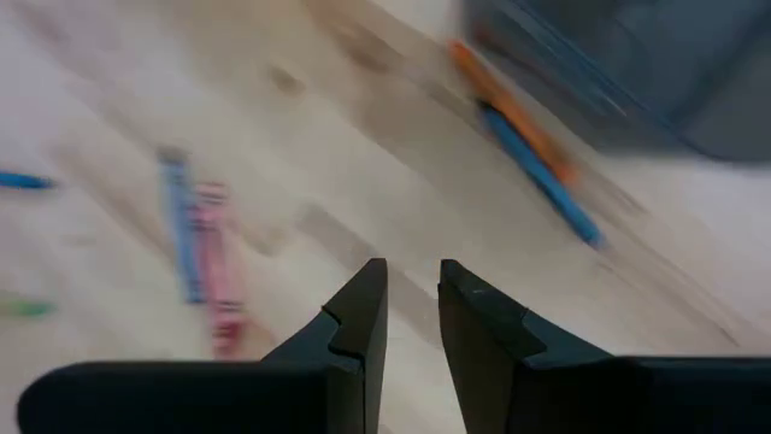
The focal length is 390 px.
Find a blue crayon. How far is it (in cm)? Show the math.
Location: (181, 204)
Edge pixels: (171, 148), (196, 302)
Span in pixels = sqrt((196 - 171)**2 + (302 - 148)**2) = 156 px
True span ~ 9.0 cm
Depth = focal length * true span / span in pixels = 390 * 9.0 / 156 = 22.5 cm
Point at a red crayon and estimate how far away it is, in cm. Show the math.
Location: (223, 285)
Edge pixels: (207, 184), (233, 352)
Span in pixels = sqrt((233 - 207)**2 + (352 - 184)**2) = 170 px
True span ~ 9.7 cm
Depth = focal length * true span / span in pixels = 390 * 9.7 / 170 = 22.3 cm
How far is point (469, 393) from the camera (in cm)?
8.2
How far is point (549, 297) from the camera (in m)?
0.19
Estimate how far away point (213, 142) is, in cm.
22.2
